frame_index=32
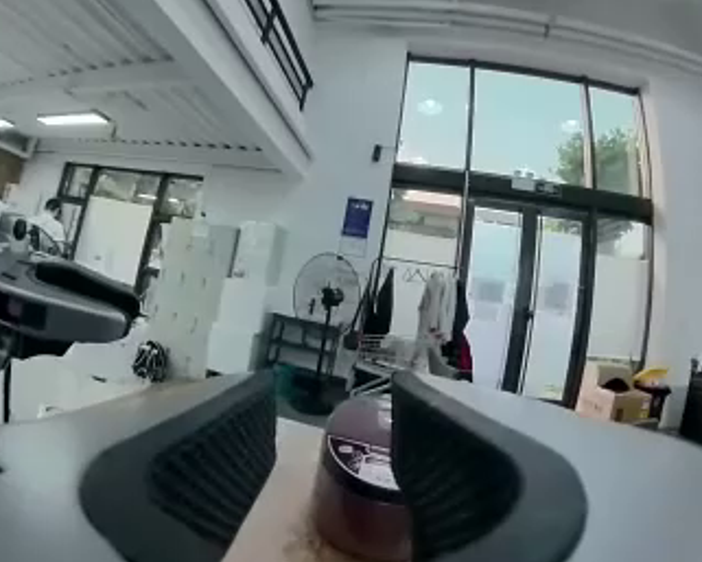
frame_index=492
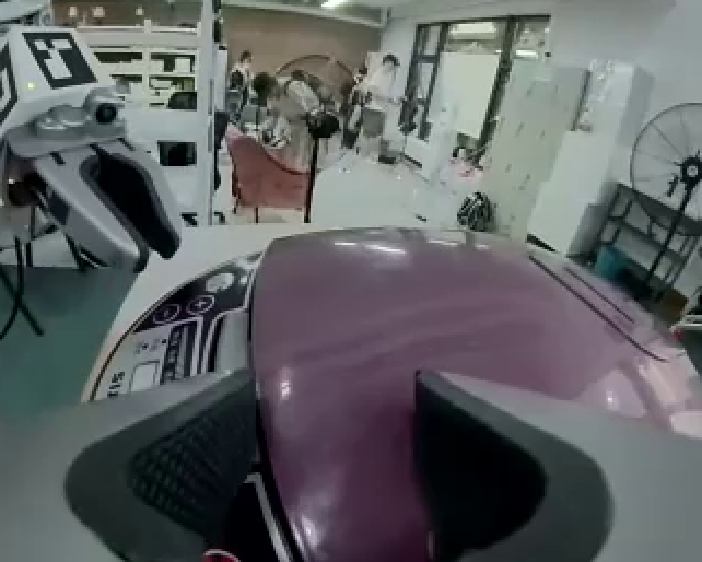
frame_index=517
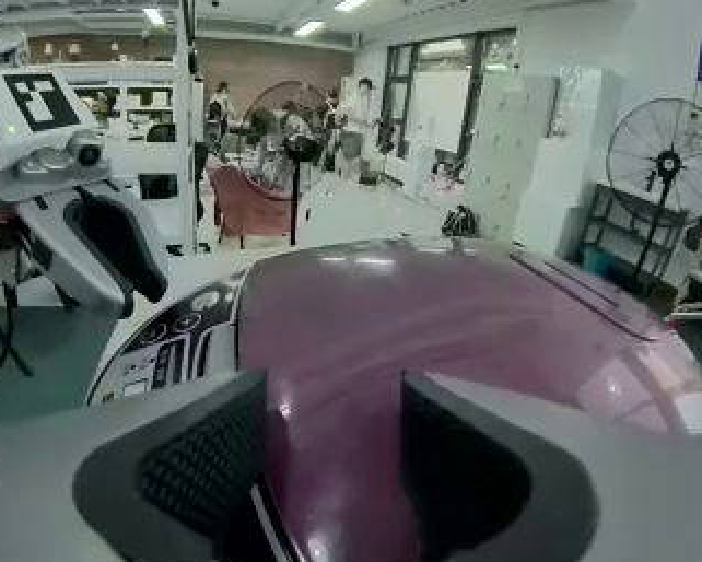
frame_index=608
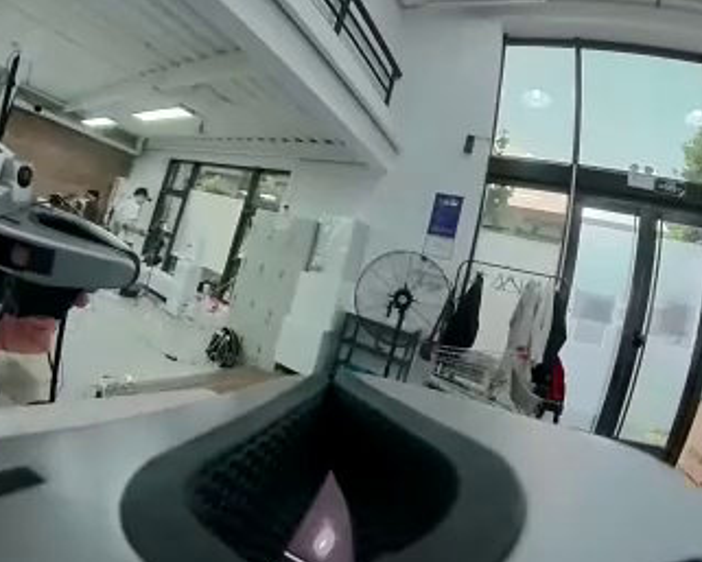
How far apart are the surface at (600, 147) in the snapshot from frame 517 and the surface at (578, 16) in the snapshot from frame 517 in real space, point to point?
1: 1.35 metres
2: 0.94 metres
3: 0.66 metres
1
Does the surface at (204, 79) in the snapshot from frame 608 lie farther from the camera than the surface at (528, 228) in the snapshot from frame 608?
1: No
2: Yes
1
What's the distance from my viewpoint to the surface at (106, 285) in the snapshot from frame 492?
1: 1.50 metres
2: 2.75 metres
1
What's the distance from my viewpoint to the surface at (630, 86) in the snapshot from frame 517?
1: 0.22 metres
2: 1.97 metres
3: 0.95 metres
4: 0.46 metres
2
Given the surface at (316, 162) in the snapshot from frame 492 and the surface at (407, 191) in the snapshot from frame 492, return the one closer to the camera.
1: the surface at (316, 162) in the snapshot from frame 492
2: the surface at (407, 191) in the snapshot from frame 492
1
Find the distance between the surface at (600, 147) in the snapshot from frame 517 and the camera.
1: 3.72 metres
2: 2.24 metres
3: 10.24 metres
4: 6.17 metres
2
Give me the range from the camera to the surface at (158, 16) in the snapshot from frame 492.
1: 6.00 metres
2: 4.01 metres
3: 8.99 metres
2
